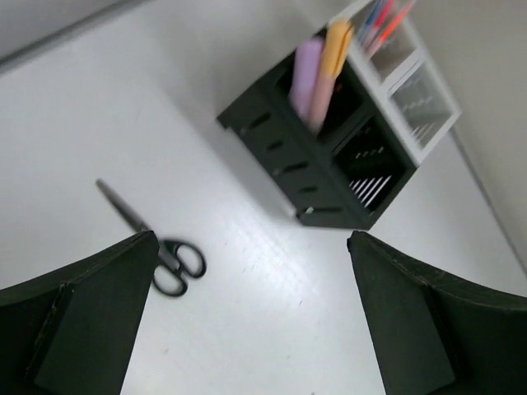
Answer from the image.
(1) What's the fingertip-to-target distance if the target is the purple marker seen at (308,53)? In millimeters, please. No need to be exact.
Solution: approx 200 mm
(2) Find the distance between the black organiser seen at (341,176) and the camera. In millimeters, please. No need to be exact.
Solution: It's 318 mm away.
(3) how much do we shift the wrist sideways to center the fingers on the white organiser seen at (401,77)
In millimeters, please. No need to be exact.
Solution: Best guess: 160 mm to the right.
(4) In the direction the gripper is pointing, how far off is the white organiser seen at (401,77)? In millimeters, please. No need to be exact.
Solution: Approx. 254 mm.
(5) How far is the black organiser seen at (341,176) displaced sideways from the gripper fingers? In millimeters, please. No need to be exact.
Solution: For the black organiser seen at (341,176): 81 mm to the right.
